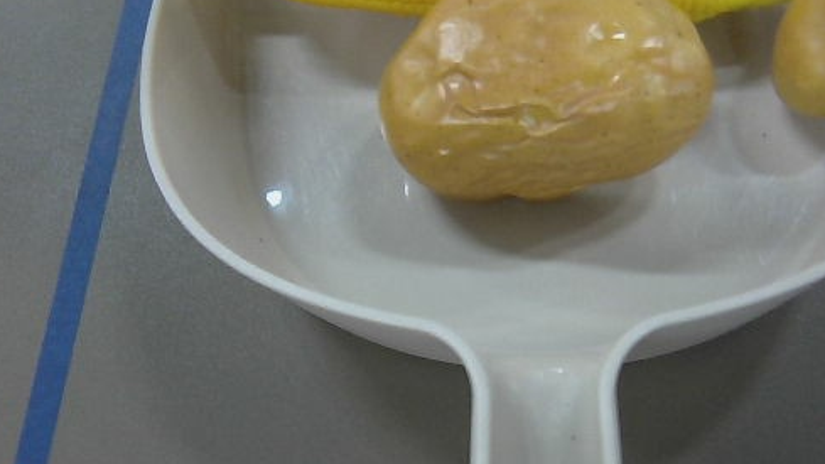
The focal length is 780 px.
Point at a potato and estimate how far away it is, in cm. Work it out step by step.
Location: (544, 83)
Edge pixels: (381, 87), (712, 80)
Span in pixels = √((712 − 381)² + (87 − 80)²) = 331 px
True span ≈ 8.7 cm
Depth = focal length × true span / span in pixels = 780 × 8.7 / 331 = 20.5 cm
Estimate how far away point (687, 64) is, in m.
0.201
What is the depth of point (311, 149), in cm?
24.7
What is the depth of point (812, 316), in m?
0.234
